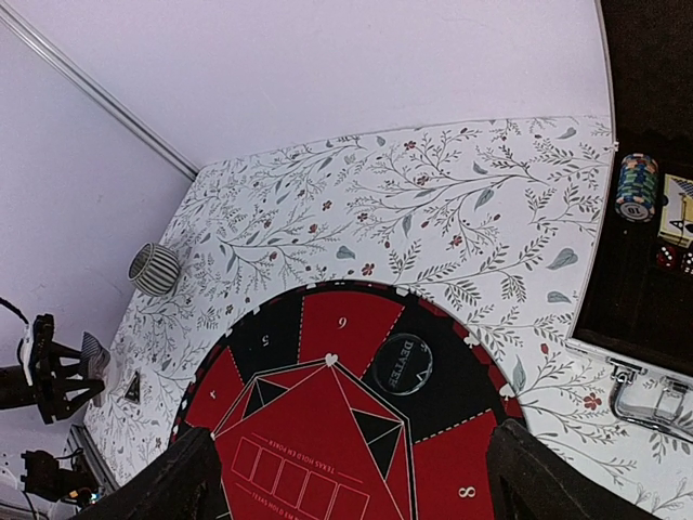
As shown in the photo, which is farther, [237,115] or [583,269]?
[237,115]

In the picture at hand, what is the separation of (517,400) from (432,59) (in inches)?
14.71

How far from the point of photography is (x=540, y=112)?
38.9 cm

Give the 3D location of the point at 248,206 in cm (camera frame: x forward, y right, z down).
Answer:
(64.6, -18.0, -9.3)

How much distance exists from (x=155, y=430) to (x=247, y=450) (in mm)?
225

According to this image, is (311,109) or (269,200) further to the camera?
(269,200)

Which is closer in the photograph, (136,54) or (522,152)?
(522,152)

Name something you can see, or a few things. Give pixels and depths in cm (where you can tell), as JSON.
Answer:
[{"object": "clear dealer button", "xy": [403, 363]}, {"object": "open case", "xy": [606, 314], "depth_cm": 24.6}]

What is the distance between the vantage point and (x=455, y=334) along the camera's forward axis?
1.082ft

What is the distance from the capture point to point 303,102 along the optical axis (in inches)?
21.41

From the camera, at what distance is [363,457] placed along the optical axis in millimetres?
315

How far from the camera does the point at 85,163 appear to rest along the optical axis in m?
0.689

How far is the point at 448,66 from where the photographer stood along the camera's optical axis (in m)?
0.388

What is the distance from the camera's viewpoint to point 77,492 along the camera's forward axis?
0.474m

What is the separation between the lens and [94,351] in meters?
0.397

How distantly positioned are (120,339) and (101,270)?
0.591ft

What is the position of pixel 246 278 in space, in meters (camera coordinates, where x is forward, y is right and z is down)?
(0.545, -0.154, 0.031)

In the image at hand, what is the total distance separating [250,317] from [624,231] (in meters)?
0.459
